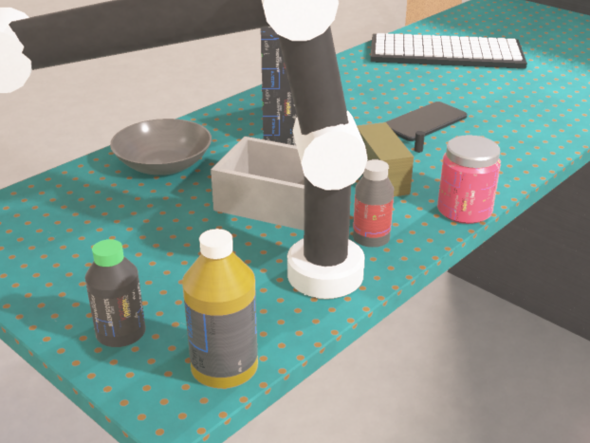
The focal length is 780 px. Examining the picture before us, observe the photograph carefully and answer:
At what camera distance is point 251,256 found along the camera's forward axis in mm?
978

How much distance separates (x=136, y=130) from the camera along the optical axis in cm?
120.6

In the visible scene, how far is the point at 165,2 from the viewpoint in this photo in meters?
0.764

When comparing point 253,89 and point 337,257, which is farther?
point 253,89

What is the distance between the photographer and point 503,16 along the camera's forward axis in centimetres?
177.0

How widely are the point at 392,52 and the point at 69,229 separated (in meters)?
0.776

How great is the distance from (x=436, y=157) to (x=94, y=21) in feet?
1.958

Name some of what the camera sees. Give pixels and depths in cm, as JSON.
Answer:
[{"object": "jar", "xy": [469, 179], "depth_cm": 100.0}, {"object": "bottle", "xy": [220, 314], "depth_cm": 73.2}, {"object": "bowl", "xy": [161, 145], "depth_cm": 121.5}]

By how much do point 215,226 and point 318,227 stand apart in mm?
210

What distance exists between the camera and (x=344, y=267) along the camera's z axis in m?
0.900

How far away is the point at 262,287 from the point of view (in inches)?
36.37

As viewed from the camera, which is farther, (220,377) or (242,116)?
(242,116)

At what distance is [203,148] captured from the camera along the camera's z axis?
1176mm

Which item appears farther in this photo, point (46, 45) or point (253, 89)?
point (253, 89)

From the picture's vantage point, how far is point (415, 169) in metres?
1.169

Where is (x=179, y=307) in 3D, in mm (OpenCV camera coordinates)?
(-132, 99, 893)

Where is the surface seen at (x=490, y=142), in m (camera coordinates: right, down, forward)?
(0.258, -0.103, 1.023)

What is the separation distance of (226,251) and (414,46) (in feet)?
3.181
